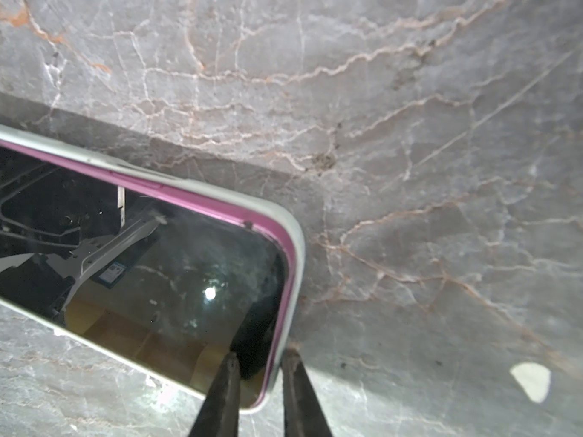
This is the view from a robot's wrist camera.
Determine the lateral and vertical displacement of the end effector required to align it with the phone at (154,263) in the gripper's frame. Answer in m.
0.035 meters left / 0.026 meters up
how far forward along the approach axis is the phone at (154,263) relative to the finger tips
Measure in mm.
18 millimeters
